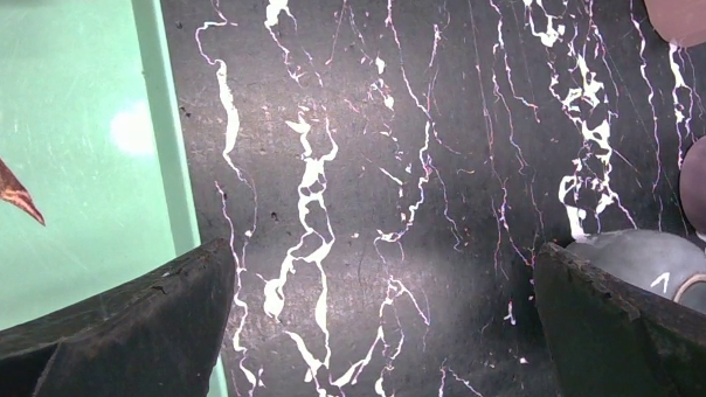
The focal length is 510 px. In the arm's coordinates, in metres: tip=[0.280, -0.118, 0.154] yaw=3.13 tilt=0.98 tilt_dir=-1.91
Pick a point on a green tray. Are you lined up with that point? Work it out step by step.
Green tray: at (40, 67)
Going straight down, the gripper lands at: (276, 229)
Error right in the picture ≈ -0.109 m
Error up in the picture ≈ 0.076 m
Picture right, in the arm's axes = (cos(yaw), sin(yaw)) = (cos(3.13), sin(3.13)) = (-1.000, 0.012)
Picture up, in the arm's axes = (-sin(yaw), cos(yaw)) = (-0.012, -1.000)
Move = error right * picture right + error up * picture up = -0.109 * (-1.000, 0.012) + 0.076 * (-0.012, -1.000) = (0.108, -0.077) m
Goal = tip + move = (0.280, -0.118) + (0.108, -0.077) = (0.388, -0.195) m
Length of the move = sqrt(0.108^2 + (-0.077)^2) = 0.133 m
Lined up (within 0.02 m)? 0.133 >= 0.02, so no
